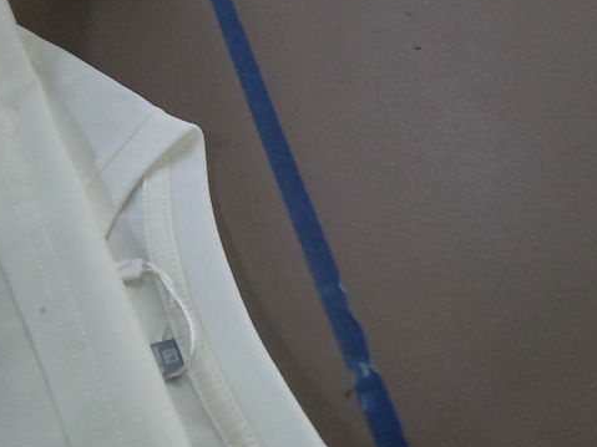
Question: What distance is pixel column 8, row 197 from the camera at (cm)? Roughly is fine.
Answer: 23 centimetres.

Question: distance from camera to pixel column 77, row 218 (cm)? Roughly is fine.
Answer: 22 centimetres.

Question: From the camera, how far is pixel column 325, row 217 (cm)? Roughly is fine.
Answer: 23 centimetres.

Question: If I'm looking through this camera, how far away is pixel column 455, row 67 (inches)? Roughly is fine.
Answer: 10 inches.

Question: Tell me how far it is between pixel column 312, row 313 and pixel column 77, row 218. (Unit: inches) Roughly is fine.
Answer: 4 inches.

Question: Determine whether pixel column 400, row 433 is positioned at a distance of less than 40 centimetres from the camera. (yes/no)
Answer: Yes.

